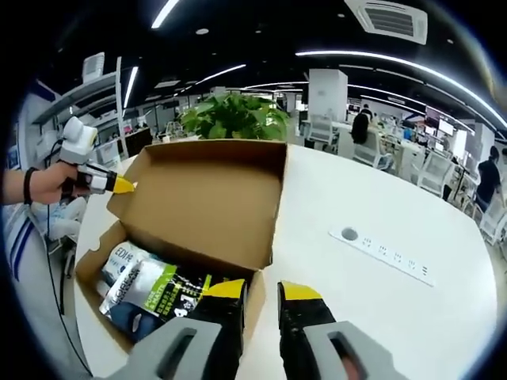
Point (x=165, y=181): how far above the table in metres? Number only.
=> 0.134
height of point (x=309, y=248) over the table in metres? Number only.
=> 0.000
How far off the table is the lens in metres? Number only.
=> 0.239
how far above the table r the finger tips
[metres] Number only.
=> 0.122
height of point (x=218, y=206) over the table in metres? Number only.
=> 0.116
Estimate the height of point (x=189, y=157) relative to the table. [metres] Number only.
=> 0.163
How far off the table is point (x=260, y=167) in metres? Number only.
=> 0.152
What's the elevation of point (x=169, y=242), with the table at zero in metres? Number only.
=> 0.087
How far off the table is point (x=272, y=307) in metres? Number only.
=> 0.000
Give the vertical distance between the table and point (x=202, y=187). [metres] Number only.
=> 0.130
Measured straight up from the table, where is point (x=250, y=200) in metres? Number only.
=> 0.123
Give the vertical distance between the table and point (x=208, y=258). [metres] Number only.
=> 0.085
